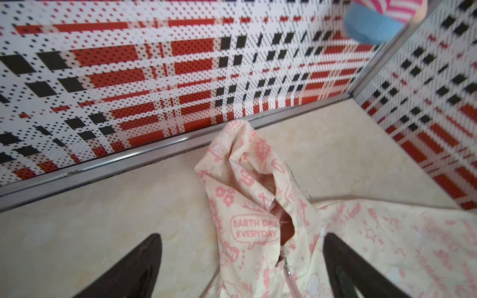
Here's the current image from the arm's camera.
- How far up or down in the gripper frame must the TCP shift to be aligned with the zipper at (292, 286)? Measure in centimeters. Roughly is fine.
- Down: 21 cm.
- Tell me which way, left or right, the TCP should go for the zipper at (292, 286).
- Right.
- If the end effector travels 3.4 cm straight along where it's pointed, does it stop short of the zipper at (292, 286)? (yes/no)
- Yes.
